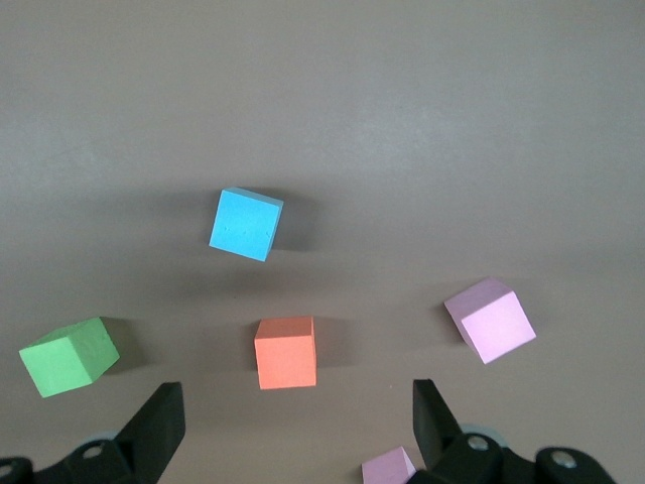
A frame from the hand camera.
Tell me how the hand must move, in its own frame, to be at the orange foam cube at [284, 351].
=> Left 3.0 cm, down 8.4 cm, forward 24.5 cm.
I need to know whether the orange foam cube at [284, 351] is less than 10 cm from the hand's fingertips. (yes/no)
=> No.
